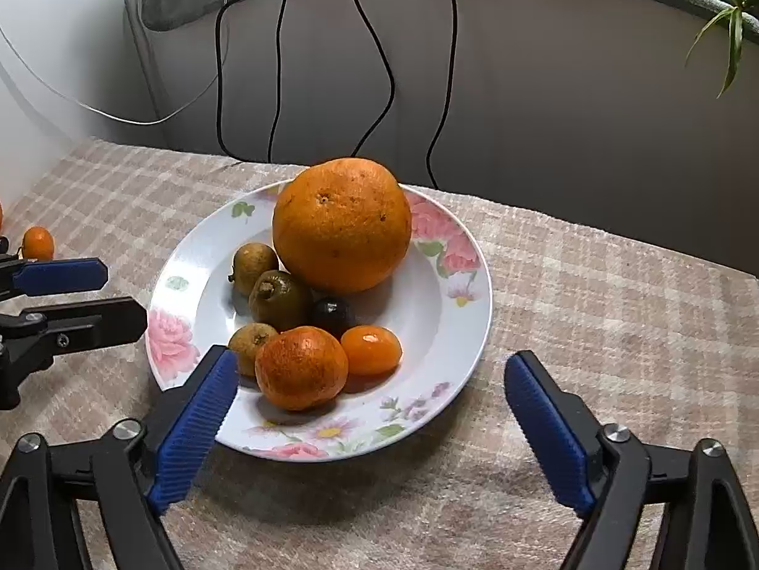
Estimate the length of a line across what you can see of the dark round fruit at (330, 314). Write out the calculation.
Real size: about 2.1 cm
Edge pixels: (313, 305), (352, 326)
Size in the image = sqrt((352 - 313)^2 + (326 - 305)^2) = 44 px
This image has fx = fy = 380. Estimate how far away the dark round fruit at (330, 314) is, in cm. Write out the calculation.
Distance = focal length * real size / size in the image = 380 * 2.1 / 44 = 18.1 cm
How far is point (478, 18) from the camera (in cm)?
29.0
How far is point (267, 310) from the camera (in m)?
0.179
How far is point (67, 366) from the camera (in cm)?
18.3
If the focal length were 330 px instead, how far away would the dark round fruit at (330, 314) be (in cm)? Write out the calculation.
Distance = focal length * real size / size in the image = 330 * 2.1 / 44 = 15.8 cm
